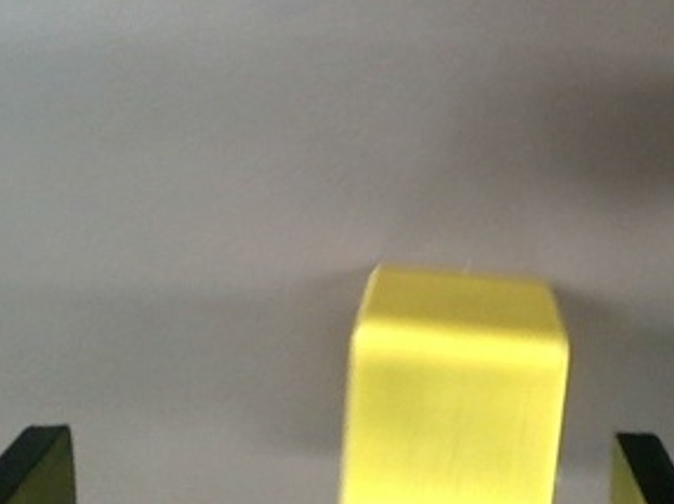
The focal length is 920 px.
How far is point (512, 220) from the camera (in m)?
0.256
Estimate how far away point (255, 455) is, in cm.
26.7
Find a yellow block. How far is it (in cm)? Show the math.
Pixel: (460, 356)
Edges: (349, 396), (562, 416)
Size in pixels = sqrt((562 - 349)^2 + (416 - 396)^2) = 214 px
Actual size: about 4.9 cm
Depth = focal length * actual size / size in pixels = 920 * 4.9 / 214 = 21.1 cm
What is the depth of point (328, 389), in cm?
26.4
